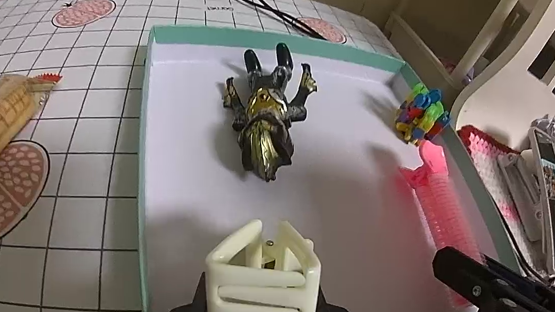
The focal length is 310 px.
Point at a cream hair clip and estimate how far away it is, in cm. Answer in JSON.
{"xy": [262, 300], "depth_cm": 8.5}
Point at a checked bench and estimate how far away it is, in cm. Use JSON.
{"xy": [79, 209], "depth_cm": 14.0}
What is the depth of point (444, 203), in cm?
16.5
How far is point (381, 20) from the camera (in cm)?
46.1
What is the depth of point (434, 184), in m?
0.172
